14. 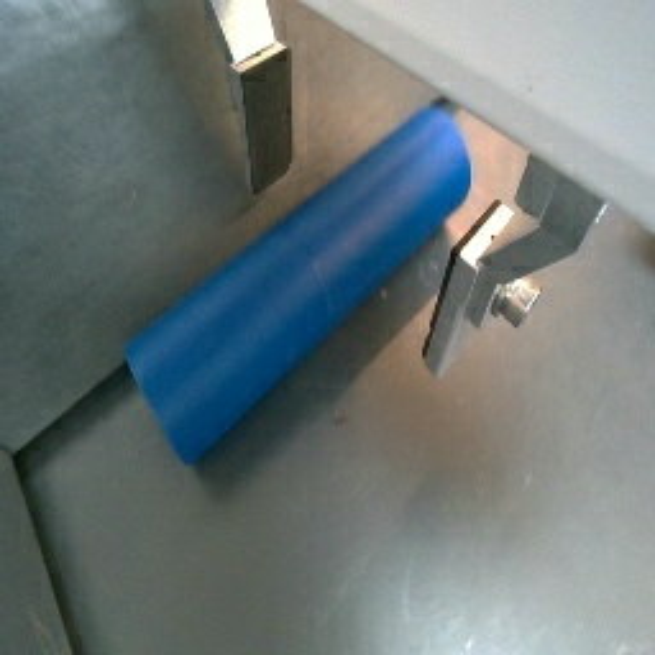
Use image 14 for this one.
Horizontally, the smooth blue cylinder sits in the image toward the left.
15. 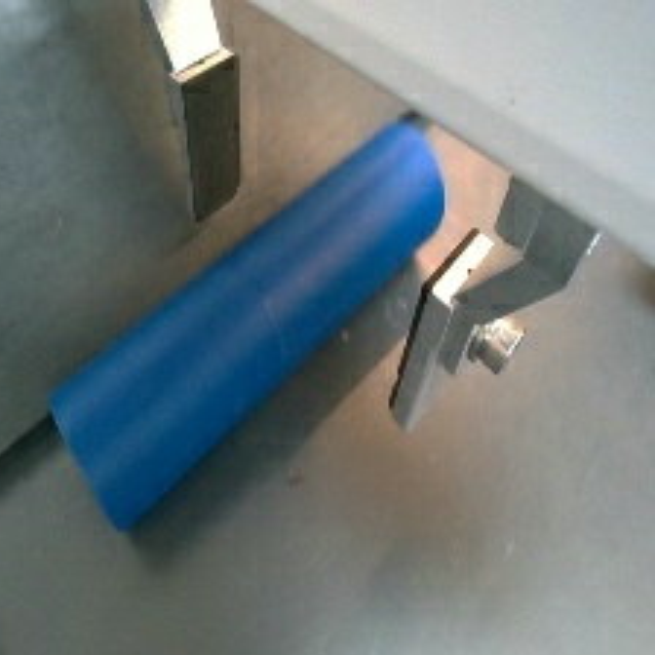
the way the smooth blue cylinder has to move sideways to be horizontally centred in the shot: right.
